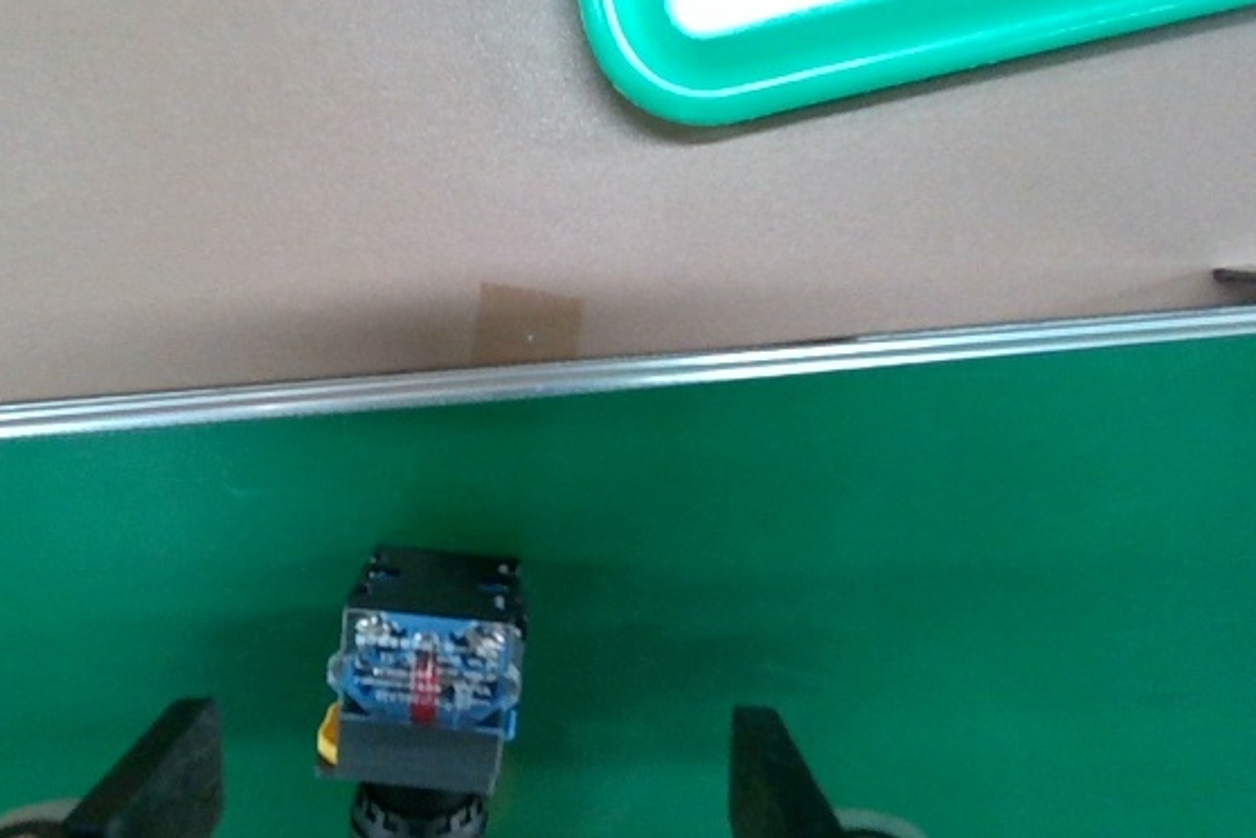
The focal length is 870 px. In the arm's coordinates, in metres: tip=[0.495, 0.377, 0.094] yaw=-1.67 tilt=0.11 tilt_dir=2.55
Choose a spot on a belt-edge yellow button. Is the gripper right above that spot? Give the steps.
Belt-edge yellow button: at (426, 730)
Going straight down, the gripper lands at: (484, 726)
Offset right in the picture ~ -0.010 m
Offset up in the picture ~ 0.002 m
Picture right, in the arm's axes = (cos(yaw), sin(yaw)) = (cos(-1.67), sin(-1.67)) = (-0.099, -0.995)
Picture up, in the arm's axes = (-sin(yaw), cos(yaw)) = (0.995, -0.099)
Move = offset right * picture right + offset up * picture up = -0.010 * (-0.099, -0.995) + 0.002 * (0.995, -0.099) = (0.003, 0.010) m
Goal = tip + move = (0.495, 0.377) + (0.003, 0.010) = (0.498, 0.387) m
Distance to move = sqrt(0.003**2 + 0.010**2) = 0.010 m
Lined up (within 0.02 m)? 0.010 < 0.02, so yes
